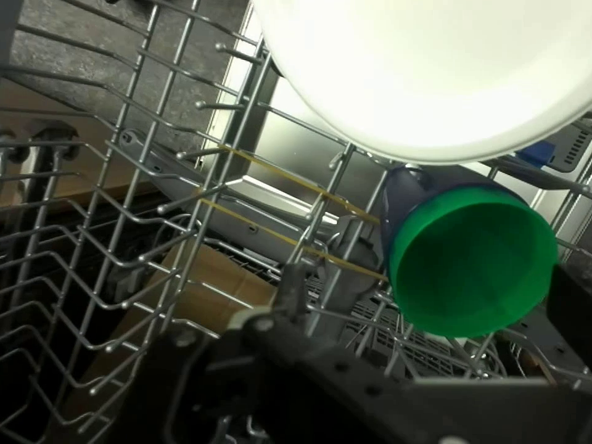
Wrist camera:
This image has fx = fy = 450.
(1) Could you estimate how far the cups at (475, 269) is from the camera? [centimeters] Return JSON.
Solution: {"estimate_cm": 22.8}
(2) Please compare pixel (108, 372) and pixel (448, 410) and say which is nearer to the camera. Return JSON.
Solution: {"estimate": "pixel (448, 410)"}
(3) Say the depth of pixel (166, 414). [centimeters] Return JSON.
Solution: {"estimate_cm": 8.7}
(4) Let me know the depth of pixel (416, 303). [centimeters] Return JSON.
Solution: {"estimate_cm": 21.7}
(5) What's the camera's distance to pixel (534, 111)? [centimeters] Return JSON.
Solution: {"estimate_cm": 16.1}
